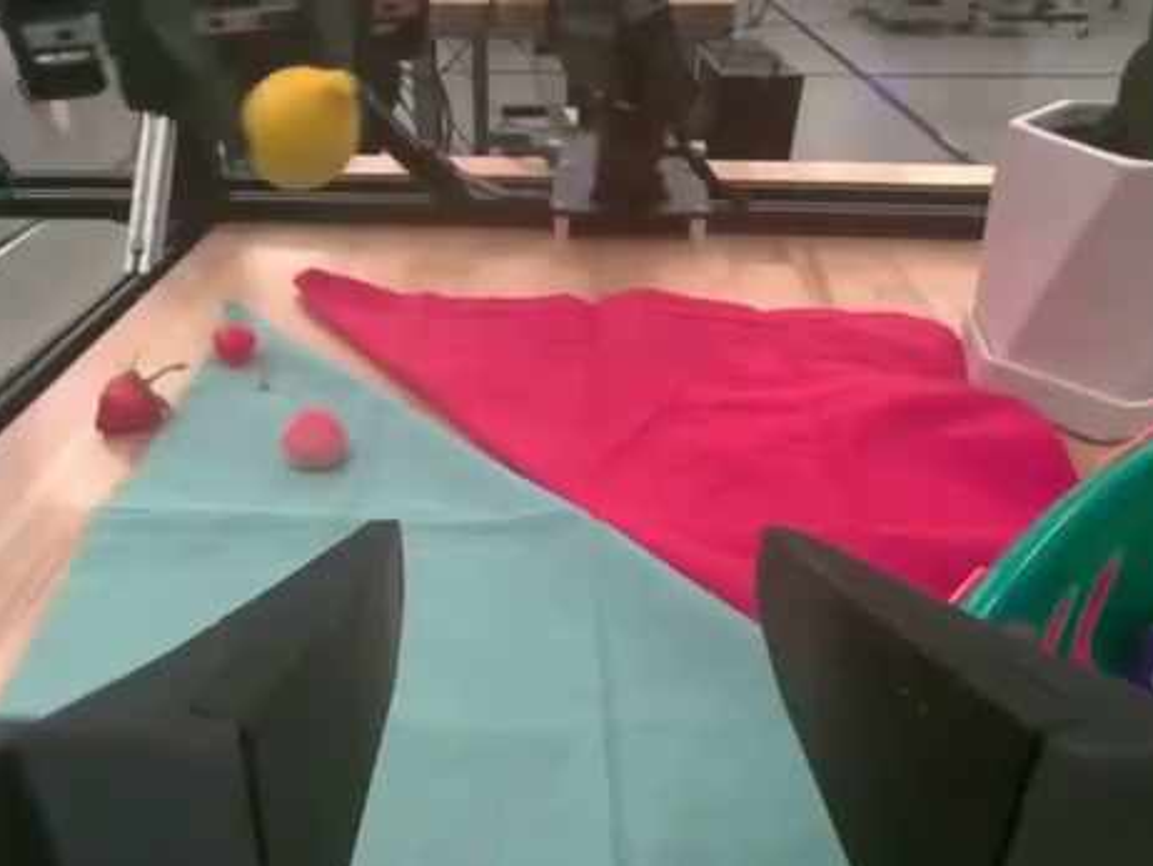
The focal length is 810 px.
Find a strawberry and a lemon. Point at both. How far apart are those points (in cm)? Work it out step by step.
Strawberry: pixel (136, 410), depth ≈ 42.9 cm
Lemon: pixel (300, 103), depth ≈ 30.8 cm
Difference in the image plane ≈ 16.3 cm
Depth difference = 42.9 - 30.8 = 12.1 cm
Distance = √(difference in the image plane² + depth difference²) = √(16.3² + 12.1²) = 20.3 cm
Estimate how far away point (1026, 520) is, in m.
0.357
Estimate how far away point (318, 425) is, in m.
0.399
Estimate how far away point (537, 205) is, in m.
0.658
